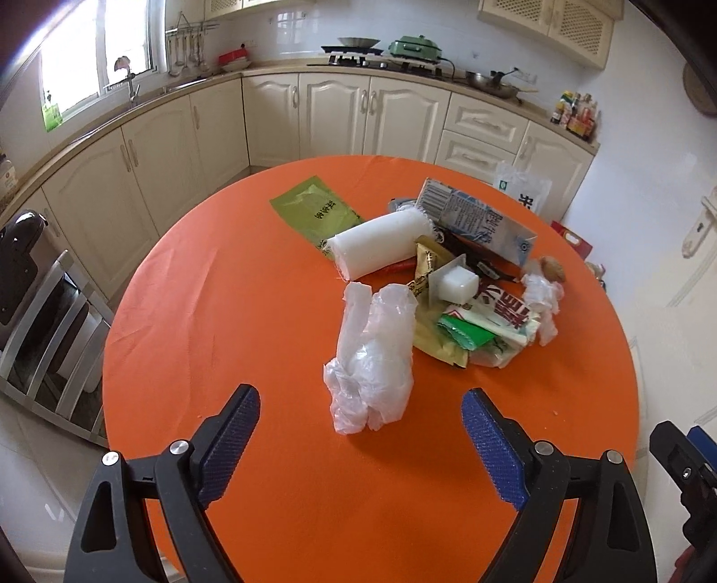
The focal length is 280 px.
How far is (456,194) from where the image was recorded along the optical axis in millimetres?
255

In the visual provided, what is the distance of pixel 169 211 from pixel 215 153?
1.509 ft

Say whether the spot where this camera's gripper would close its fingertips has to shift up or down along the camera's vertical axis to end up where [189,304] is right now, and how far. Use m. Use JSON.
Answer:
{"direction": "up", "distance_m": 0.043}

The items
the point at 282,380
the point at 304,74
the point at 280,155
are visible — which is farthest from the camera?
the point at 280,155

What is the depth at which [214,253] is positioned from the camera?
30.2 cm

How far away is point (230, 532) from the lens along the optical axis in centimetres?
14.1

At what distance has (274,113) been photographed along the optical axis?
4.409 feet

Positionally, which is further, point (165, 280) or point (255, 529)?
point (165, 280)

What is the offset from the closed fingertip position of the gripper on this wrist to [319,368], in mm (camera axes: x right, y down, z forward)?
(-33, 13, 99)

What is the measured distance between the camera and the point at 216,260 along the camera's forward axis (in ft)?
0.97

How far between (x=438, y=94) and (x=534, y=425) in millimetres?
1452

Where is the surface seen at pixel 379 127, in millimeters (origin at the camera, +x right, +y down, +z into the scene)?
(106, -1002, 1286)

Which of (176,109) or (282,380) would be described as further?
(176,109)

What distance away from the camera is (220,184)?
149.3cm

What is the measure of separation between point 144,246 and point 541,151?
2112mm

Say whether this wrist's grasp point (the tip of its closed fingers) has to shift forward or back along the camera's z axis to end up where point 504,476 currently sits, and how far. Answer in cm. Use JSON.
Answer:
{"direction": "back", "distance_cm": 5.9}

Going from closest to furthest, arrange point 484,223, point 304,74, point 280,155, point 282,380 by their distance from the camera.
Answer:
point 282,380, point 484,223, point 304,74, point 280,155

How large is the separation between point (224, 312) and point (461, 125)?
1.44m

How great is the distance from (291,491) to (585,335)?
37.9 centimetres

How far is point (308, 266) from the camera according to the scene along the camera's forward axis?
29.5 cm

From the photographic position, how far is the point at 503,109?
0.97 metres

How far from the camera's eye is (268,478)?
0.17 meters

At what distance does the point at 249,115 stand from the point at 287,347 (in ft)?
6.05

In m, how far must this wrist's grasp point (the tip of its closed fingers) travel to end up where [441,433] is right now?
0.11

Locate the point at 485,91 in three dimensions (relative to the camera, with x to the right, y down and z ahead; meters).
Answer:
(0.673, -1.185, 1.047)

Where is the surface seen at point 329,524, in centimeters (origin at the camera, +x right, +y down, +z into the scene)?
(-2.2, 15.1, 15.6)

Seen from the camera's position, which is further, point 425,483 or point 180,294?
point 180,294
